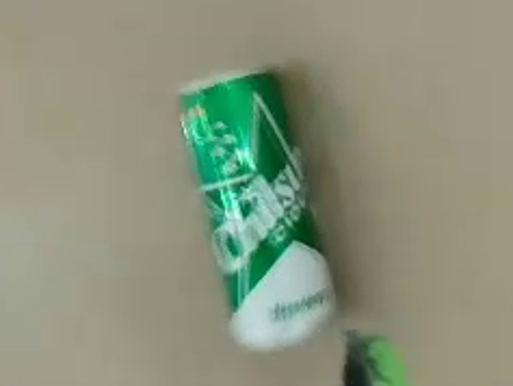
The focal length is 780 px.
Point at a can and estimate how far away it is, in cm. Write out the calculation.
Position in the image: (234, 116)
Edge pixels: (225, 74), (291, 344)
Size in the image = √((291 − 225)² + (344 − 74)²) = 278 px
Real size ≈ 13.7 cm
Distance = focal length × real size / size in the image = 780 × 13.7 / 278 = 38.4 cm
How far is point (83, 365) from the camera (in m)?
0.59
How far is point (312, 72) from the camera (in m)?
0.39
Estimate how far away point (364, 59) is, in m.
0.36
